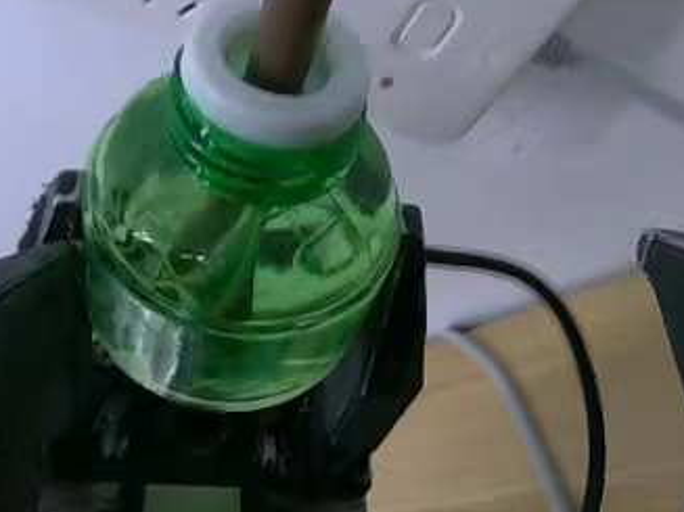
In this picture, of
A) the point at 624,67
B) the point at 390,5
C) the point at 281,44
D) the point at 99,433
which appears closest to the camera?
the point at 281,44

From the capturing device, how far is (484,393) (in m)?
0.489

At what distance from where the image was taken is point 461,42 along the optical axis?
256 mm

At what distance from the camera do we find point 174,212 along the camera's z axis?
0.099 meters

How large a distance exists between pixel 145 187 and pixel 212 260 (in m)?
0.012

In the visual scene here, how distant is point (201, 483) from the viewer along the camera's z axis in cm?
16.9

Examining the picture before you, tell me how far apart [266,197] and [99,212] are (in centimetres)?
2.4

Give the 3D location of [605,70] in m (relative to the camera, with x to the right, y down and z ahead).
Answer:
(0.104, -0.073, 0.320)

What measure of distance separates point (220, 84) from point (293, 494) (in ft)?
0.372

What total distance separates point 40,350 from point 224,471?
3.58 inches

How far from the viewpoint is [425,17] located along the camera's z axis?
248 millimetres

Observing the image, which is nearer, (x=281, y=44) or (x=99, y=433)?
(x=281, y=44)

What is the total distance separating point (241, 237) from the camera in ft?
0.329

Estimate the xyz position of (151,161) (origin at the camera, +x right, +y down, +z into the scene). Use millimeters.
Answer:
(-23, -11, 99)

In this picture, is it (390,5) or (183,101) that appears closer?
(183,101)

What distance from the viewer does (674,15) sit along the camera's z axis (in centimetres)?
29.4

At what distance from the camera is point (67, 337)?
0.094 m

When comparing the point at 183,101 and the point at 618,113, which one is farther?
the point at 618,113

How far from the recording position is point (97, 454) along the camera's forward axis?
162mm

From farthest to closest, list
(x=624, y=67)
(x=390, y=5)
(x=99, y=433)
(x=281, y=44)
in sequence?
(x=624, y=67), (x=390, y=5), (x=99, y=433), (x=281, y=44)

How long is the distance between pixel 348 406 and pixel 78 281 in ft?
0.249

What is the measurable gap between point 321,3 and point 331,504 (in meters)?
0.128

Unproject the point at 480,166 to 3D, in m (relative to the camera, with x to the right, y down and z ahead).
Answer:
(0.066, -0.043, 0.394)
